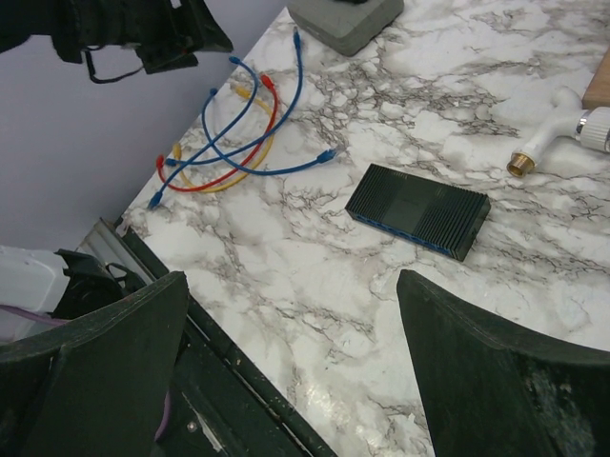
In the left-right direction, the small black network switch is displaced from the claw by 141 mm right.
